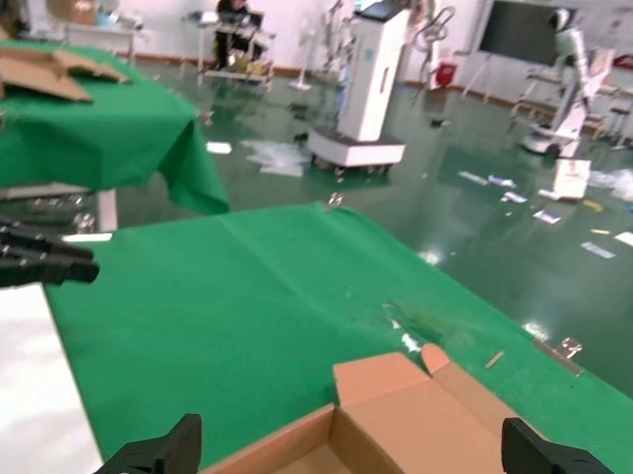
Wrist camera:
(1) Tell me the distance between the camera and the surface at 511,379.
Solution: approximately 1.8ft
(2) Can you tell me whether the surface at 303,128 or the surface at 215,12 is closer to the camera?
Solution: the surface at 303,128
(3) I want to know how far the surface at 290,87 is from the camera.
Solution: approximately 17.3ft
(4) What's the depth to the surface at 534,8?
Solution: approximately 18.0ft
